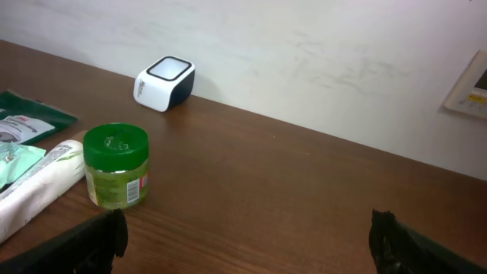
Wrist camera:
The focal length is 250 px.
(1) If a cursor moved straight across the picture from left to right, would it pass the green-lidded jar before the light green pouch?
Options: yes | no
Solution: no
(2) To back off from the light green pouch, should the gripper head left or right in the camera's view?
Options: right | left
Solution: right
(3) Gust hitting the green-lidded jar on its outward-facing side: would it move left or right in the photo?
Options: right | left
Solution: right
